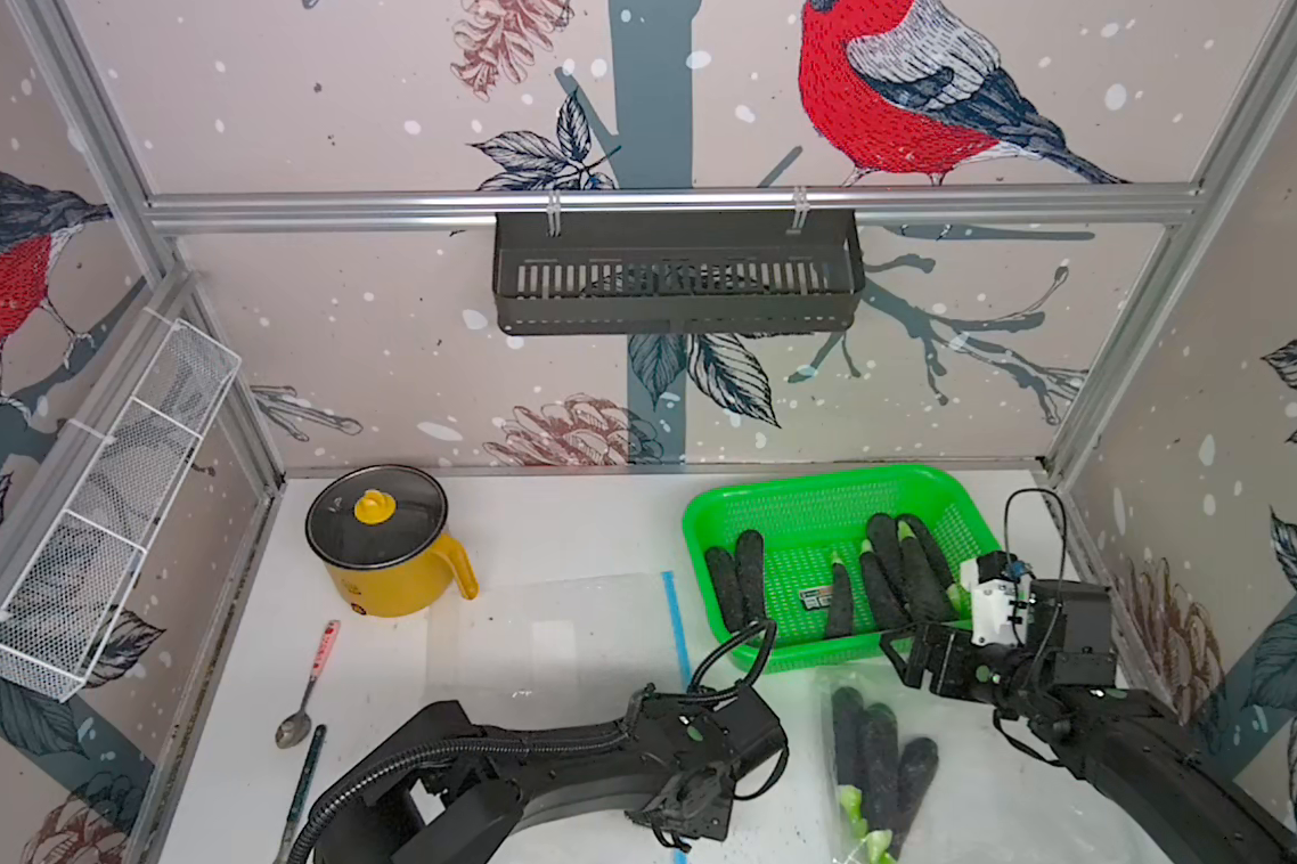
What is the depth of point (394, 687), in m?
1.002
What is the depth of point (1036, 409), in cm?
120.5
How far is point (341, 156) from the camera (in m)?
0.922
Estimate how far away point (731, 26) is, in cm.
84.4
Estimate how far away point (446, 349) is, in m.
1.127
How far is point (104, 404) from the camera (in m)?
0.823
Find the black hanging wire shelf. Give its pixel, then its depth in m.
(617, 275), 1.083 m
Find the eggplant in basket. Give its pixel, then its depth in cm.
(931, 587), 102.7 cm
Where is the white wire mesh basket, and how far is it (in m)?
(71, 583), 0.828 m
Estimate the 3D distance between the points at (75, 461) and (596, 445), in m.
0.679
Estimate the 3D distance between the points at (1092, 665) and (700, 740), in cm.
32.9
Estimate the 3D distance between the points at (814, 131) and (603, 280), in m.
0.307
